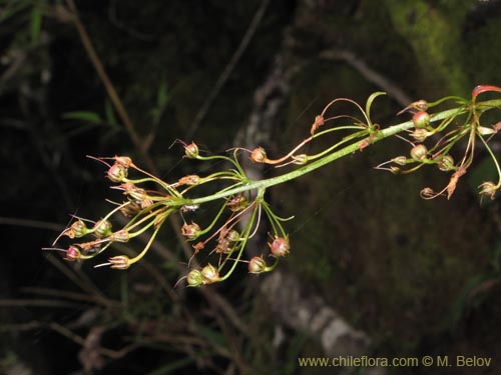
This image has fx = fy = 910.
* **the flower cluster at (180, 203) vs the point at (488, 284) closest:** the flower cluster at (180, 203)
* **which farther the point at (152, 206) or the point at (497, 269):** the point at (497, 269)
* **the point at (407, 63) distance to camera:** 609 mm
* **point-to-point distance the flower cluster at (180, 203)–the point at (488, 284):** 276 mm
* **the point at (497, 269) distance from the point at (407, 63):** 149 mm
